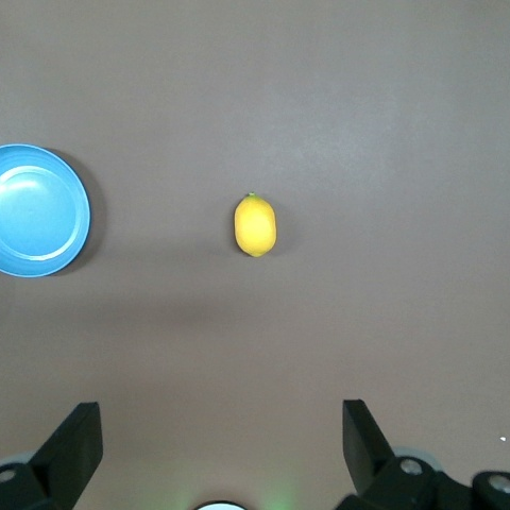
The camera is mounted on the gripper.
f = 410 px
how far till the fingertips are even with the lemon 41.6 cm
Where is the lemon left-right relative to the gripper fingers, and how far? Right: 2.2 cm
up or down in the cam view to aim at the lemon Up
